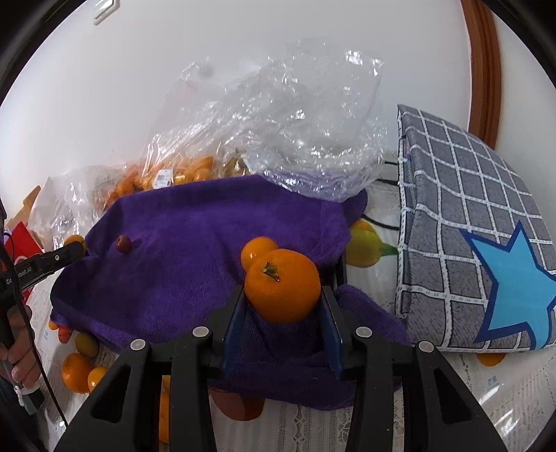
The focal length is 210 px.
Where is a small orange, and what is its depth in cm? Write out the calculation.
Position in the image: (282, 281)
Edges: (263, 255), (305, 317)
Size in the image = sqrt((305 - 263)^2 + (317 - 255)^2) = 75 px
Actual size ≈ 4.0 cm
Distance = focal length * actual size / size in the image = 210 * 4.0 / 75 = 11.2 cm
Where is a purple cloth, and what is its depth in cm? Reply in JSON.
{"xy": [190, 233], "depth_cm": 23.4}
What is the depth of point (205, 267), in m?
0.191
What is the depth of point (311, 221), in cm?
21.0
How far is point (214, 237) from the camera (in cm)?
22.0
